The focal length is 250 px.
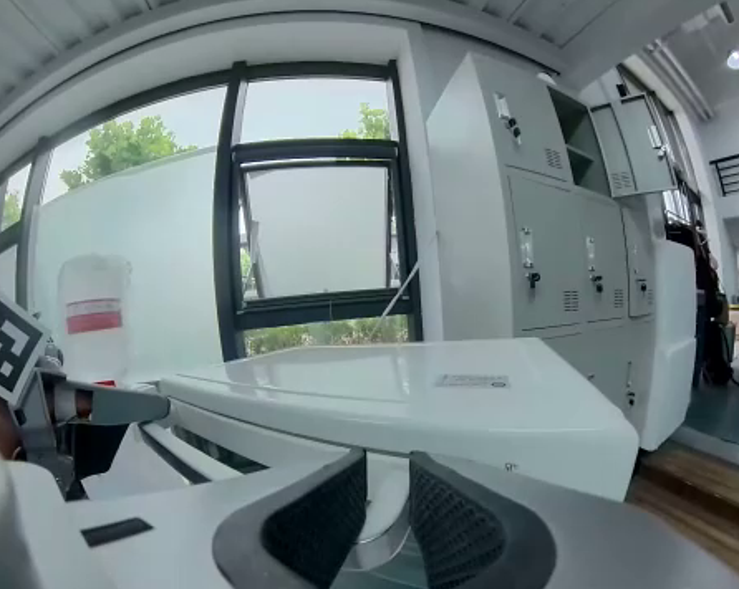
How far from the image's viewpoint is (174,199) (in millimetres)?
1164

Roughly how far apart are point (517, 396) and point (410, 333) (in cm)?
117.5

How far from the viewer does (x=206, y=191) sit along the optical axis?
1184mm

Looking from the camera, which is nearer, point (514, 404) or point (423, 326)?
point (514, 404)

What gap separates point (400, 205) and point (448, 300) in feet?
2.027

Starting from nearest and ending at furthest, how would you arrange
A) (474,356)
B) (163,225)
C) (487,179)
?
1. (474,356)
2. (487,179)
3. (163,225)

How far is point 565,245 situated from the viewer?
618mm

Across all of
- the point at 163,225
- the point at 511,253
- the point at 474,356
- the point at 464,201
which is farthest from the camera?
the point at 163,225

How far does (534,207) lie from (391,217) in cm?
89.8

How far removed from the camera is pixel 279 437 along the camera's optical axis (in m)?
0.138

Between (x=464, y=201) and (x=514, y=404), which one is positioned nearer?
(x=514, y=404)

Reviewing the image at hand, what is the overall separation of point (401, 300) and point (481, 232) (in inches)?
24.58

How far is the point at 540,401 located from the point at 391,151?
1474 millimetres

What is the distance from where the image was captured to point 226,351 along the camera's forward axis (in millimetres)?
1076

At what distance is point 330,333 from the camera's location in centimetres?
129.5

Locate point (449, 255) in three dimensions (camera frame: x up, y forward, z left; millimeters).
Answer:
(150, 908, -297)

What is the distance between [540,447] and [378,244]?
4.516 feet

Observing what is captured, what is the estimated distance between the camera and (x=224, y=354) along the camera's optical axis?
107.4 cm

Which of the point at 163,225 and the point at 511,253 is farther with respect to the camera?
the point at 163,225

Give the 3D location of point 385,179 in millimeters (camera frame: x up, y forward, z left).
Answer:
(666, 1402, -84)

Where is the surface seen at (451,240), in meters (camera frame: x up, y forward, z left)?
(0.202, 0.891, -0.298)

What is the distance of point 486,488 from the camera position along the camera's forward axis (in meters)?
0.059

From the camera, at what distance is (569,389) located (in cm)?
11.7
